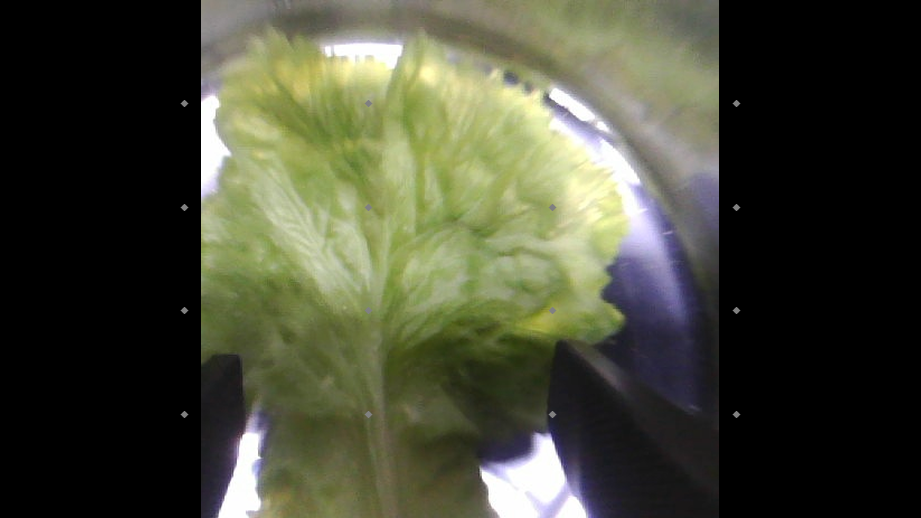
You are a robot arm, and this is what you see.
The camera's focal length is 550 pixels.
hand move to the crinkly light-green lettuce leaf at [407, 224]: Right 0.3 cm, then up 3.3 cm, then forward 1.0 cm.
